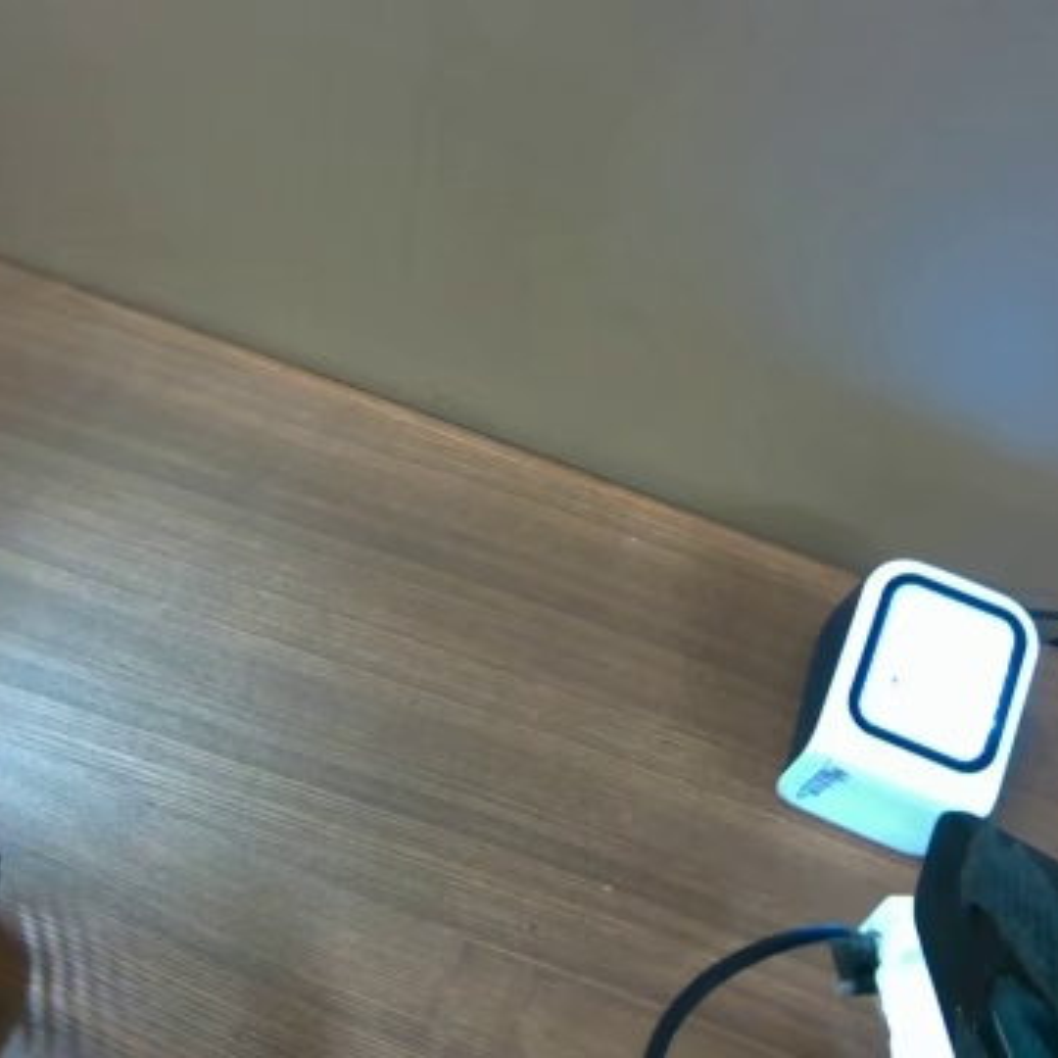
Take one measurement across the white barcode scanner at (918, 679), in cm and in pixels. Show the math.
Physical span ≈ 13.8 cm
Endpoints: (873, 837), (949, 575)
Apparent span = √((949 - 873)² + (837 - 575)²) = 273 px
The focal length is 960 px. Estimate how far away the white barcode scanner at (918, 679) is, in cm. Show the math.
Distance = focal length · physical span / apparent span = 960 · 13.8 / 273 = 48.5 cm
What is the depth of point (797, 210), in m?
0.417
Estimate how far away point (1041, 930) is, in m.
0.076
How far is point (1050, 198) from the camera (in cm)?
37.3
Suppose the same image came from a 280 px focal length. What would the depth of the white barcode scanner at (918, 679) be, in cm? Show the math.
Distance = focal length · physical span / apparent span = 280 · 13.8 / 273 = 14.2 cm
